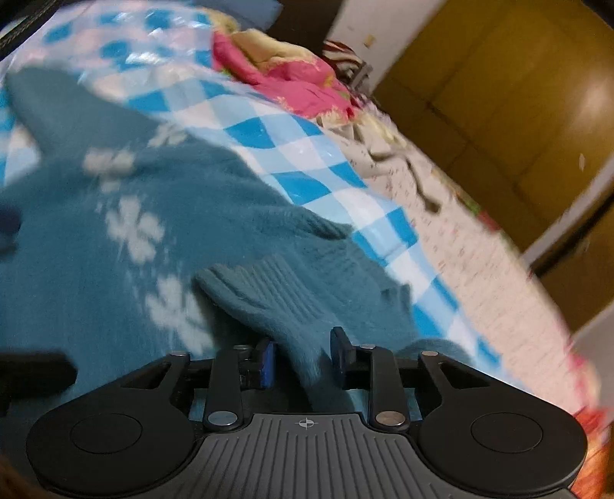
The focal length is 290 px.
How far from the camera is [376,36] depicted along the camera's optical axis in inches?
55.60

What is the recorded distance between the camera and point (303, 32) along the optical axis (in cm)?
94.0

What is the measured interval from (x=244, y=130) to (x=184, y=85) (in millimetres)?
124

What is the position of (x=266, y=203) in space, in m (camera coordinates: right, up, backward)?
(-0.037, 0.057, -0.256)

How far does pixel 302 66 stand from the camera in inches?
23.75

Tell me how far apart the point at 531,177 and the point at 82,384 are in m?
2.231

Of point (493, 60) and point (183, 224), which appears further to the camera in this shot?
point (493, 60)

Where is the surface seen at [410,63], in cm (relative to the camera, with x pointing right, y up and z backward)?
(77.5, 153.1, -166.1)

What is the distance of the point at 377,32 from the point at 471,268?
1.799 m

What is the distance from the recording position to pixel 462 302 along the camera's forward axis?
0.390 meters

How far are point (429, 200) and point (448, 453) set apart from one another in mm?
611

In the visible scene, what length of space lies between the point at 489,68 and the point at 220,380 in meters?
2.290

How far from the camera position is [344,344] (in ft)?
0.362

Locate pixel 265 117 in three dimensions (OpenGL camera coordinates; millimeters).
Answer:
(-60, 211, -365)

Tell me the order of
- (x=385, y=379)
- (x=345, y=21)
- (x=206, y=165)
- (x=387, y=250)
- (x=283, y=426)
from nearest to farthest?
(x=283, y=426), (x=385, y=379), (x=206, y=165), (x=387, y=250), (x=345, y=21)

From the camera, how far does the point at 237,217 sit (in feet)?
0.752

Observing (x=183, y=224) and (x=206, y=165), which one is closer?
(x=183, y=224)

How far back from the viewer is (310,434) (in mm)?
50

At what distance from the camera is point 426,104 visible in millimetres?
1725

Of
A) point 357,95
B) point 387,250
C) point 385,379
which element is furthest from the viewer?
point 357,95

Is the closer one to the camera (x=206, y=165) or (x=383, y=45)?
(x=206, y=165)

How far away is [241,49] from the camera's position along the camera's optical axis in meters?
0.541

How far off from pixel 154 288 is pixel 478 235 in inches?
24.07
